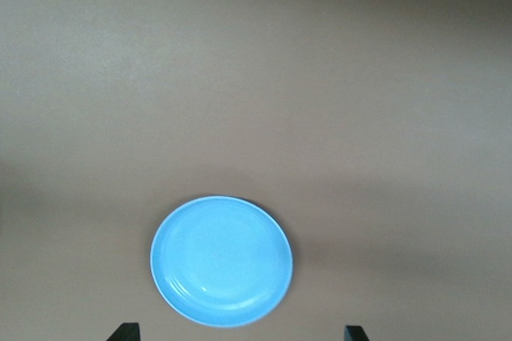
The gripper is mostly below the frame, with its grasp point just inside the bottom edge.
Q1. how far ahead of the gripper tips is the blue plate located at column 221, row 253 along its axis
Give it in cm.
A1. 33.1 centimetres

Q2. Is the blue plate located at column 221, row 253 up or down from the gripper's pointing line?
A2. Down

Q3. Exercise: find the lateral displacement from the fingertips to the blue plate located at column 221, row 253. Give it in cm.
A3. Left by 5.3 centimetres

